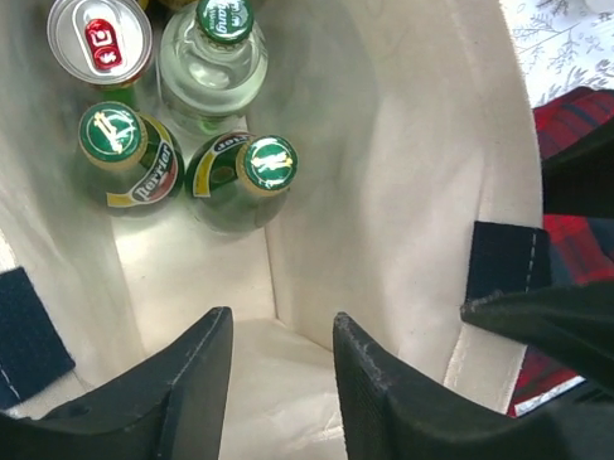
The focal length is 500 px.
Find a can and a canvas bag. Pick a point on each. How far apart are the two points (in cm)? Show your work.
Can: pixel (97, 28), depth: about 25.1 cm
Canvas bag: pixel (395, 91), depth: about 22.8 cm
Offset in the image plane: about 15.2 cm
Depth offset = 25.1 - 22.8 = 2.3 cm
Distance = sqrt(offset in the image plane^2 + depth offset^2) = sqrt(15.2^2 + 2.3^2) = 15.4 cm
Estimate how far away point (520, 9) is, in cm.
45.3
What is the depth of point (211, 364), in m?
0.10
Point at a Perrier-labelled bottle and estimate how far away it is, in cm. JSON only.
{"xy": [240, 174], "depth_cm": 22.8}
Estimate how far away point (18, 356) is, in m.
0.14
